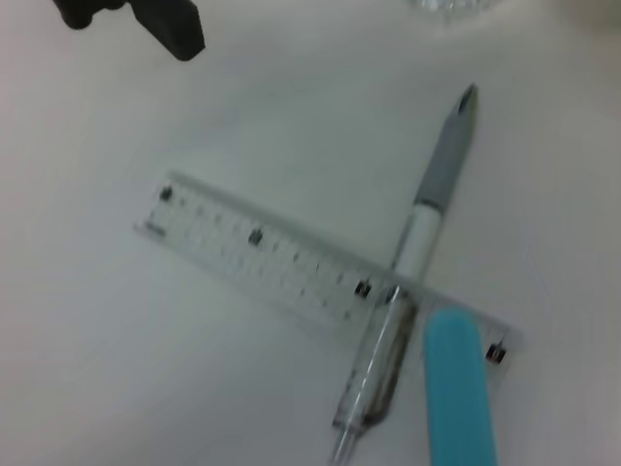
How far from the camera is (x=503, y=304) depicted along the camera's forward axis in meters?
0.24

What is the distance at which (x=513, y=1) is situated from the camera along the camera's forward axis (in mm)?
285

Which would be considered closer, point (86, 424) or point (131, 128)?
point (86, 424)

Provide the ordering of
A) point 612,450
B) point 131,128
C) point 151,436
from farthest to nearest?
point 131,128
point 151,436
point 612,450

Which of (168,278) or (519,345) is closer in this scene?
(519,345)

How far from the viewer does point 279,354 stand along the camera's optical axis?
247 millimetres

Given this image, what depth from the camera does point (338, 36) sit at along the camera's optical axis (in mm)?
299

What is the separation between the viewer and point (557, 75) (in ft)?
0.88

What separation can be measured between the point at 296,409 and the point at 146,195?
113 mm

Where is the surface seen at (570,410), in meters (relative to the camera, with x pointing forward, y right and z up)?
(0.218, 0.082, -0.056)

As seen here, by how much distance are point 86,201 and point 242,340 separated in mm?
99

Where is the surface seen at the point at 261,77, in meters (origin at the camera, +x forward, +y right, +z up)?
(0.300, -0.022, 0.068)

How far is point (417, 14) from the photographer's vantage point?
294 millimetres

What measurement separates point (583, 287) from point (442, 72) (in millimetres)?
103

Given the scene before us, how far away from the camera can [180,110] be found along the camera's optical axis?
303 mm

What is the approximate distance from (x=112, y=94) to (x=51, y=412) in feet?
0.47

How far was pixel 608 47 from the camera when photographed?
0.876 feet
